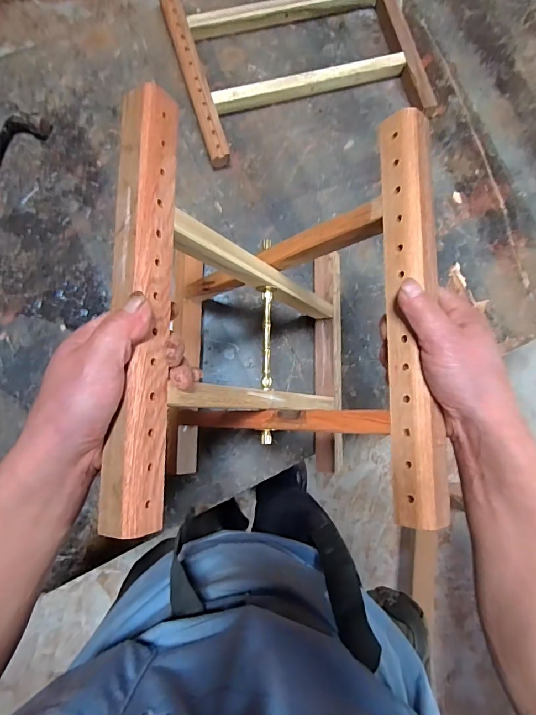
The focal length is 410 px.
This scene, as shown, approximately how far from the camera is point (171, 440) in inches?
22.44

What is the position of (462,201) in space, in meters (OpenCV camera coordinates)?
(0.325, -0.259, 0.672)

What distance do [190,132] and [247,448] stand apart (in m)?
0.501

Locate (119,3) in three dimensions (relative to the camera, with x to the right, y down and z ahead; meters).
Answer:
(-0.496, -1.185, 1.389)

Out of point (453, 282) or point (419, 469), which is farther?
point (453, 282)

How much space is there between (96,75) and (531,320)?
0.796 m

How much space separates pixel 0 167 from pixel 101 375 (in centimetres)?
54.5

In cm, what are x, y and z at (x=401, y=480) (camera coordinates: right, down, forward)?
(10.0, 9.2, 30.5)

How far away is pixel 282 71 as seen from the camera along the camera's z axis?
683 millimetres

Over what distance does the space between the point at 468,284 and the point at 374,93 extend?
0.357m

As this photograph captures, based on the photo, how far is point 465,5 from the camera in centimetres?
71.6

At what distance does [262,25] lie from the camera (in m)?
0.672

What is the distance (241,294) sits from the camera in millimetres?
623

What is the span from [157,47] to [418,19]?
44.9cm

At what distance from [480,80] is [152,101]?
66.6cm

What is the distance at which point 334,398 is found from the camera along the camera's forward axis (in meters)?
0.587

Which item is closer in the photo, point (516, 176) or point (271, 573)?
point (271, 573)

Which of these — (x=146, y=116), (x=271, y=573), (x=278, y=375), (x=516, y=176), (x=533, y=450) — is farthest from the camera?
(x=516, y=176)

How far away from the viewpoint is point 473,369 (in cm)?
27.9

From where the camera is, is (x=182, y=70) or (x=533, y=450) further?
(x=182, y=70)

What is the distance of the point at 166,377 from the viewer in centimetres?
30.5

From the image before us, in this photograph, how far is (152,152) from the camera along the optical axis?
1.016 ft

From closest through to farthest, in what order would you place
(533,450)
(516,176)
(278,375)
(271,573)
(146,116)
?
(533,450) → (146,116) → (271,573) → (278,375) → (516,176)
